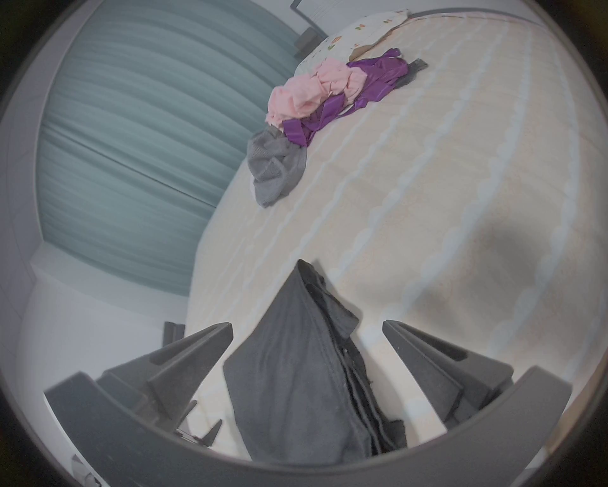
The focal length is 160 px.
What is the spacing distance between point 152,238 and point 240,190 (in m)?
1.554

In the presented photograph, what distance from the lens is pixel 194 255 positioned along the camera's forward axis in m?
1.740

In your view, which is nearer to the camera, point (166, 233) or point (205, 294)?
point (205, 294)

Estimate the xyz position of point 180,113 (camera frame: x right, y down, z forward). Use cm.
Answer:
(-97.0, -102.8, 87.4)

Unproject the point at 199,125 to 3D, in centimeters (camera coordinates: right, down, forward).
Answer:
(-84.0, -95.7, 100.0)

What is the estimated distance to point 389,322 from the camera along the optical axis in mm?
84

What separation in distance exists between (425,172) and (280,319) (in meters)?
0.248

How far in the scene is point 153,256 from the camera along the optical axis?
1523mm

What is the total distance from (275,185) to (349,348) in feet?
1.010

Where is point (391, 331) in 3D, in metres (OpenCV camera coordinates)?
(0.049, 0.049, 0.079)

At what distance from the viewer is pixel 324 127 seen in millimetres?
330

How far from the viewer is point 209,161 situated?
1.215 meters

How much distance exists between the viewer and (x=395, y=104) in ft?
0.623

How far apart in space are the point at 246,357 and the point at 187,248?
6.160ft

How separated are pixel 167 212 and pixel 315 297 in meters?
1.822

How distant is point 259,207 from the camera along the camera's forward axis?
1.412ft

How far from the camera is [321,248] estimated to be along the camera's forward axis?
215 millimetres

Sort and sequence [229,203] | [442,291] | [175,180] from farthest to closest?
[175,180] > [229,203] > [442,291]

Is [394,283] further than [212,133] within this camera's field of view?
No

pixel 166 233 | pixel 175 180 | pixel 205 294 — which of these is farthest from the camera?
pixel 166 233

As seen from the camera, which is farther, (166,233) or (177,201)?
(166,233)

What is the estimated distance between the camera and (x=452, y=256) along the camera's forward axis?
0.103 m

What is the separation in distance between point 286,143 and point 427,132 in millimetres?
275
